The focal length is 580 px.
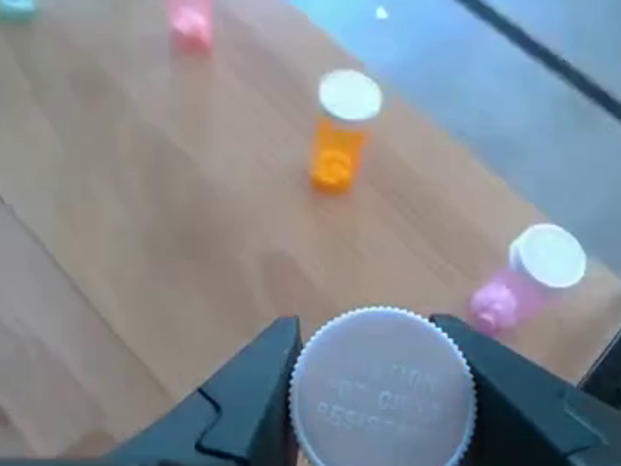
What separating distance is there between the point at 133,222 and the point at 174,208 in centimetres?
2.0

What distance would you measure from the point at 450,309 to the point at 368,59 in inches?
59.20

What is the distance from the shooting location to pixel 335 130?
24.2 cm

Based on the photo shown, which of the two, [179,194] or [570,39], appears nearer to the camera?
[179,194]

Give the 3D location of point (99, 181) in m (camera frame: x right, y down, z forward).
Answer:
(-0.102, -0.025, 0.278)

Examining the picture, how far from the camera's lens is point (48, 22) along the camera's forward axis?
0.32 m

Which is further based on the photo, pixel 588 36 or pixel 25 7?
pixel 588 36

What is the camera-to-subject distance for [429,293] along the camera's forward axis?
0.882 ft

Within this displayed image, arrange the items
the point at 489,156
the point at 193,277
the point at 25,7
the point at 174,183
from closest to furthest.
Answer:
the point at 193,277, the point at 174,183, the point at 25,7, the point at 489,156

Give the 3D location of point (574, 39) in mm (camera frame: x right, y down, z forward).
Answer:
(834, -610, 1803)

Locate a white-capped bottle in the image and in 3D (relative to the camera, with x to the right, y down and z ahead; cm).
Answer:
(383, 403), at (1.0, 2.3, 7.8)

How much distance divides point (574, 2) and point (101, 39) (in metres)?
1.96

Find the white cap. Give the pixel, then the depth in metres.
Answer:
(335,399), 0.079 metres

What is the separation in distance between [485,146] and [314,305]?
4.640 feet

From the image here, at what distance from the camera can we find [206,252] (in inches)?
10.50

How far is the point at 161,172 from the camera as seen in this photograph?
28.4cm

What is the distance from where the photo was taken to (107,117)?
0.969 feet

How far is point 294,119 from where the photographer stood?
308mm

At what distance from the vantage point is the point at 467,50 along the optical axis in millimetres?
1726
